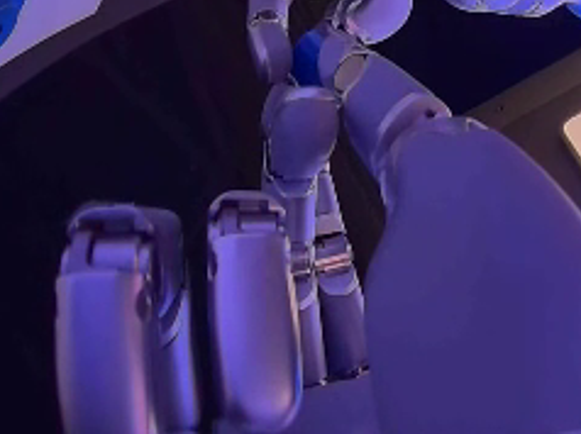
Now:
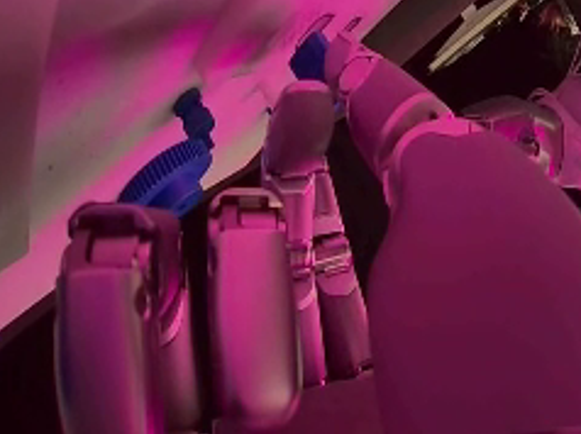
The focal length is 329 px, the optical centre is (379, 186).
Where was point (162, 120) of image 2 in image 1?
out of view
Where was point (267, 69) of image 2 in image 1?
out of view
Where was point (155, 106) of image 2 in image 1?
out of view
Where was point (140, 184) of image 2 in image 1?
out of view
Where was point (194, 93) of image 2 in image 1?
out of view
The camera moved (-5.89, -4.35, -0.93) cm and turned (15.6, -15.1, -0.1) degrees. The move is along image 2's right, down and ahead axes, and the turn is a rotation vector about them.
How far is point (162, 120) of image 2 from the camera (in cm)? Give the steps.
Same point in image 1: out of view, so can't triangulate
Estimated depth ≈ 12.4 cm
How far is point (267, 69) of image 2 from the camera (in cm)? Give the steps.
Same point in image 1: out of view, so can't triangulate
Estimated depth ≈ 14.8 cm
